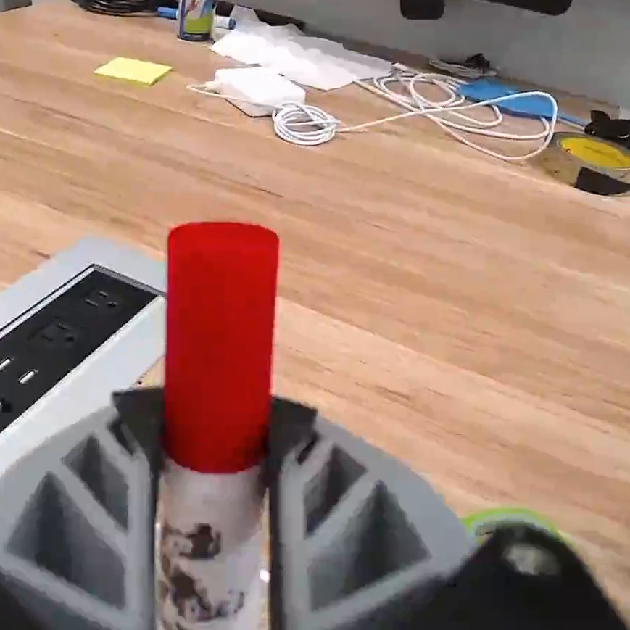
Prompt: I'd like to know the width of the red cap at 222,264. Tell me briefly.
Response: roughly 1.5 cm

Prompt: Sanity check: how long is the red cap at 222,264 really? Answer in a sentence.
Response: I'd say 3.8 cm.

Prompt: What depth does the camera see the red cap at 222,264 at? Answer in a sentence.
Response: I'd estimate 9.7 cm.

